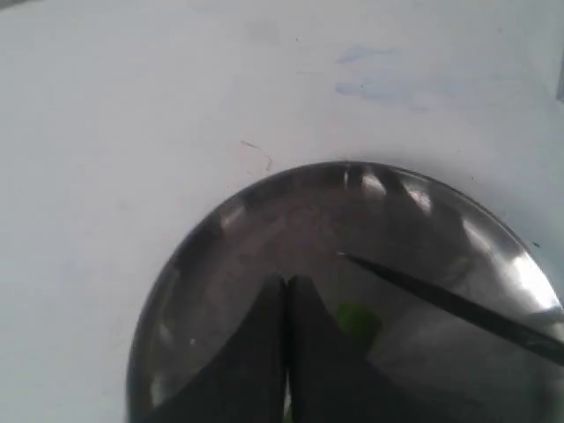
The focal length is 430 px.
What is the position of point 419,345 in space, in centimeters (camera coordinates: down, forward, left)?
(9.7, 27.7, -8.8)

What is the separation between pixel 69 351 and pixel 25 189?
12.8 centimetres

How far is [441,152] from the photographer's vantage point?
33.3 cm

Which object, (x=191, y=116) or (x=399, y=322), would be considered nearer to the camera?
(x=399, y=322)

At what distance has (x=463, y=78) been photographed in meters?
0.366

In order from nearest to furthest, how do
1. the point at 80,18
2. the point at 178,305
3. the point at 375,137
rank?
1. the point at 178,305
2. the point at 375,137
3. the point at 80,18

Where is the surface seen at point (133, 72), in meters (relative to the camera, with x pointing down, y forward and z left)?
(-0.105, 0.386, 0.130)

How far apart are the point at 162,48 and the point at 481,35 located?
28.7 cm

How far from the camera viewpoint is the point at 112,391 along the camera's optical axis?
26.5 centimetres

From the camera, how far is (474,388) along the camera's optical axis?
0.869 feet

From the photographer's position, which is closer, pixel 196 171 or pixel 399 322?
pixel 399 322

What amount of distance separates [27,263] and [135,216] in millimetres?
76

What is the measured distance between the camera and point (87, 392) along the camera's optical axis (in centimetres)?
26.5

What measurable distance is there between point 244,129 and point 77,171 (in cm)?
13.3

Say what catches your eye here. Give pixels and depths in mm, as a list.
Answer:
- plate (228, 220): 303 mm
- knife (458, 307): 287 mm
- vegetable (359, 319): 282 mm

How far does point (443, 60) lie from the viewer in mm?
374

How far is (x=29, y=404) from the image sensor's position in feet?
0.853

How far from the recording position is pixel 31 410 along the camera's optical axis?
259 millimetres
